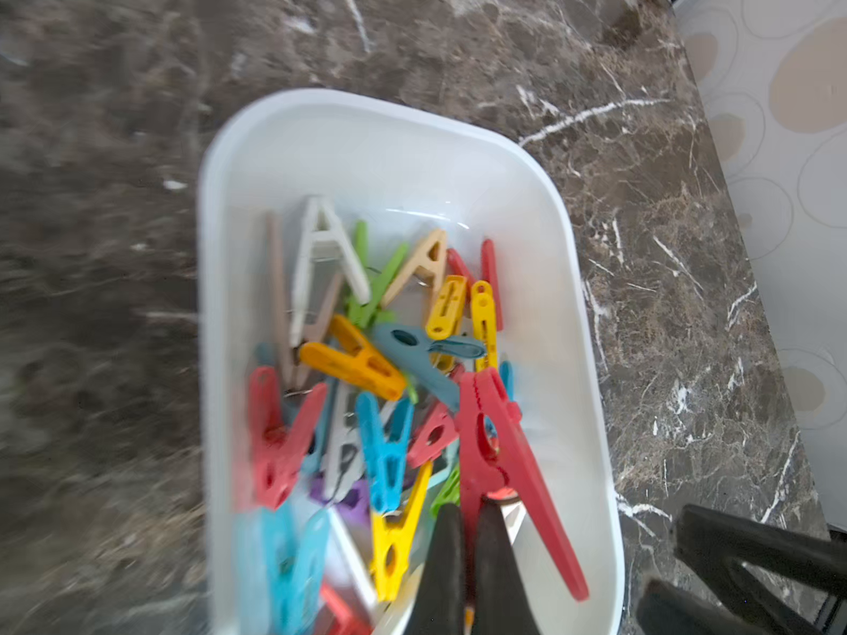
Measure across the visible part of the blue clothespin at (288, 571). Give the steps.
True span ≈ 2.3 cm
Edge pixels: (267, 573), (323, 570)
Apparent span = √((323 - 267)² + (573 - 570)²) = 56 px
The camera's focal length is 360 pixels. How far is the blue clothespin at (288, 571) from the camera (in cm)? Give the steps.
Distance from the camera = focal length · true span / apparent span = 360 · 2.3 / 56 = 14.8 cm
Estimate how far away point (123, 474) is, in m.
0.143
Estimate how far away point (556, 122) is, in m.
0.306
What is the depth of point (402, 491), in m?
0.180
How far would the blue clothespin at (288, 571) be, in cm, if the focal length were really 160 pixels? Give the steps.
Distance from the camera = focal length · true span / apparent span = 160 · 2.3 / 56 = 6.6 cm
